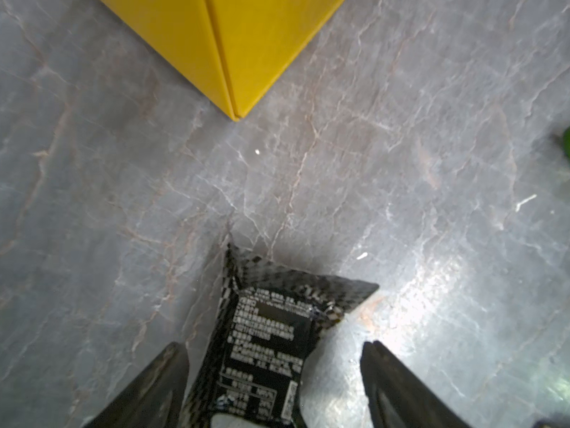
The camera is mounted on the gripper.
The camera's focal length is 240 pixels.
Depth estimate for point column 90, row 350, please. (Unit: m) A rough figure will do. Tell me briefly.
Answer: About 0.11 meters from the camera.
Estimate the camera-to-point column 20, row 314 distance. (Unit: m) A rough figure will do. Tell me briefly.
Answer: Its depth is about 0.10 meters.
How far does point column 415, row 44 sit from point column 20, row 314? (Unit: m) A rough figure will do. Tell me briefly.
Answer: They're about 0.24 meters apart.
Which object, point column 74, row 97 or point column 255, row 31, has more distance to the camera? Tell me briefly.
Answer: My answer is point column 74, row 97.
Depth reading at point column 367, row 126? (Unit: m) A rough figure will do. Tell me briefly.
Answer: Looks like 0.13 meters.
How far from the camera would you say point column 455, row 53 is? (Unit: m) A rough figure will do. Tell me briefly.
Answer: Around 0.14 meters.
